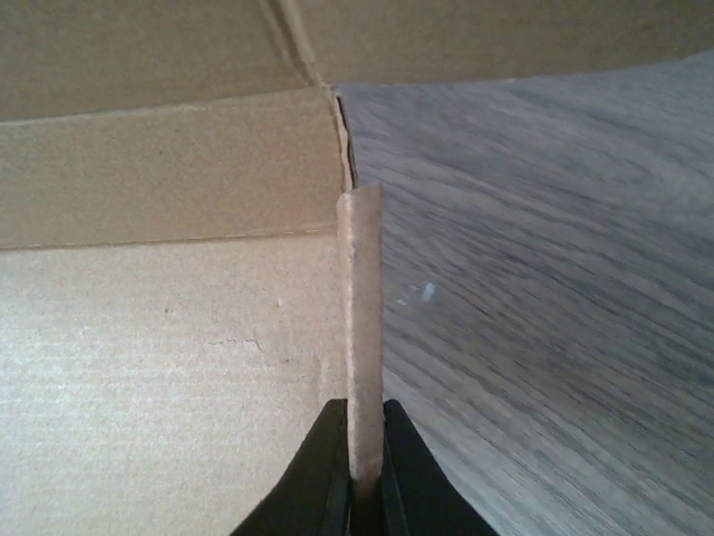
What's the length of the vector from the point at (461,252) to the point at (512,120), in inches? Roughly 3.8in.
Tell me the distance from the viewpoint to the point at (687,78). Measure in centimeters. Roughly 23.8cm.
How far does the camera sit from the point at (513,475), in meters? Roughly 0.206m.
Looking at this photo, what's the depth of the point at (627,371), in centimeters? Roughly 20.0cm.
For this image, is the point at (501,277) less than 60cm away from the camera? Yep.
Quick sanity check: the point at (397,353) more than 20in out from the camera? Nope.
